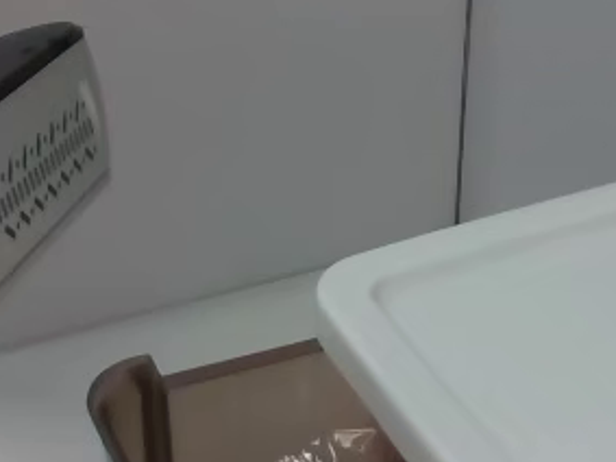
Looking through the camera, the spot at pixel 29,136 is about 29.5 cm away.
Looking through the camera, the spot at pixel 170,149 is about 81.9 cm away.
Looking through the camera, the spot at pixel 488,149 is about 91.6 cm away.
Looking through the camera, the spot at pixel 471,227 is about 38.2 cm away.
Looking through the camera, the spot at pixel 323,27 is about 82.4 cm away.
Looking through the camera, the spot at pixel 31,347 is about 81.2 cm away.
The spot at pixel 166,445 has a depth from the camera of 35.8 cm.
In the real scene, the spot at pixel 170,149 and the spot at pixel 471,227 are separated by 45.8 cm, point to point.
